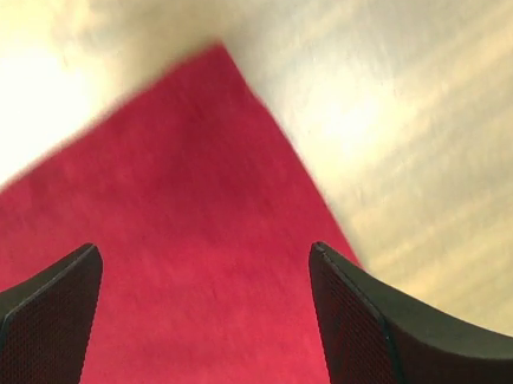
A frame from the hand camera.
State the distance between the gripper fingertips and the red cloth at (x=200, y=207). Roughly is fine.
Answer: 0.05 m.
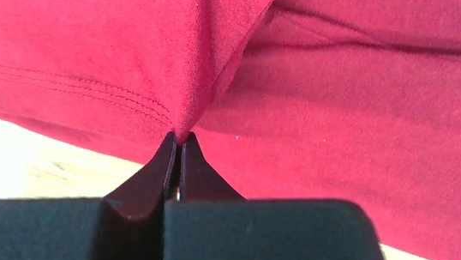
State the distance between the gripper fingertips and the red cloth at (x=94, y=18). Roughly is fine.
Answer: 0.07 m.
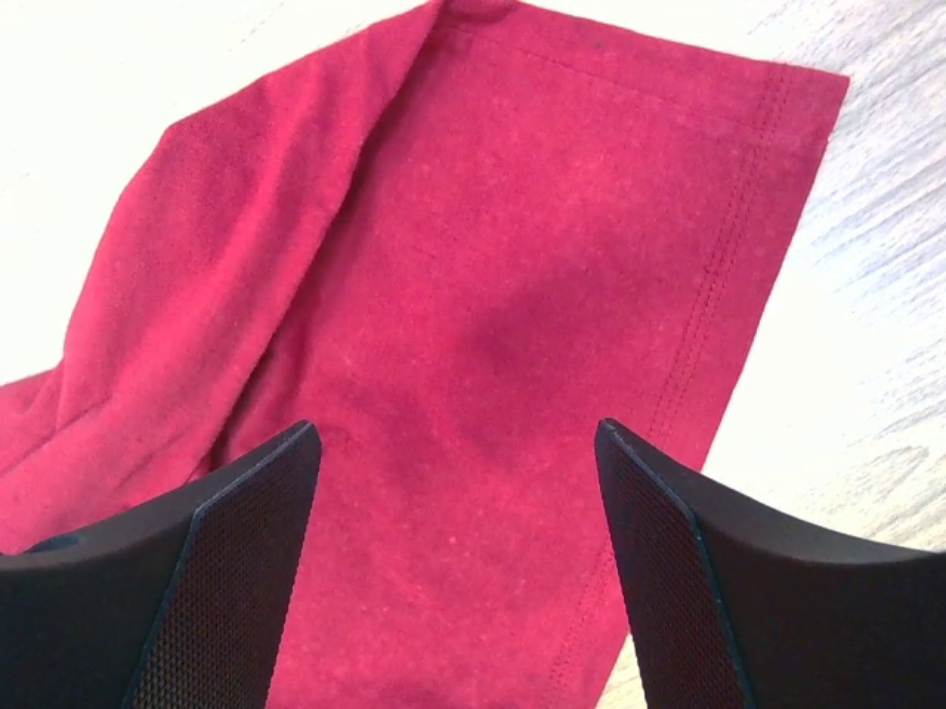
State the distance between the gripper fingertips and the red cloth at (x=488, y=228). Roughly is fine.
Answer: 0.09 m.
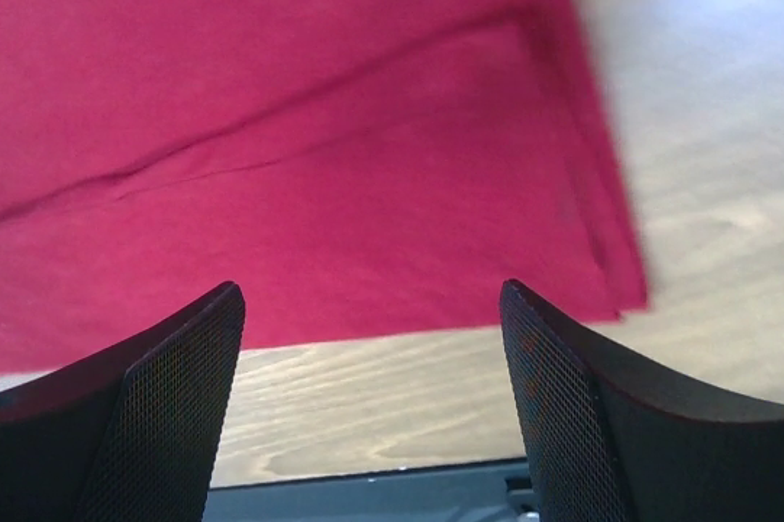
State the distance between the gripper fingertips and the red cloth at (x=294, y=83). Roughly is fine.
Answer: 0.11 m.
